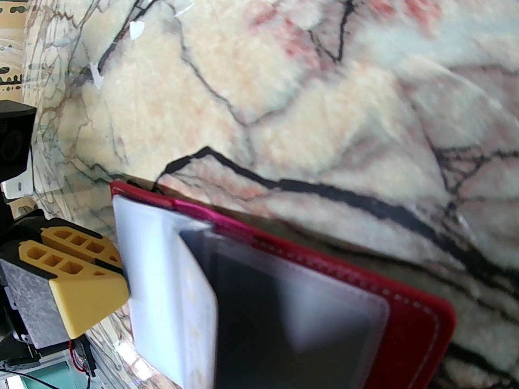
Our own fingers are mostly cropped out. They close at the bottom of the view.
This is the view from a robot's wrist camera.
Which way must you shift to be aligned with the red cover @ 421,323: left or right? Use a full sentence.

In the photo, the red cover @ 421,323 is found to the right of the gripper.

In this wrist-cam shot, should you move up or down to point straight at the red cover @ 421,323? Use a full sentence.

As shown by the wrist cam, the gripper reaches the red cover @ 421,323 in aim by moving up.

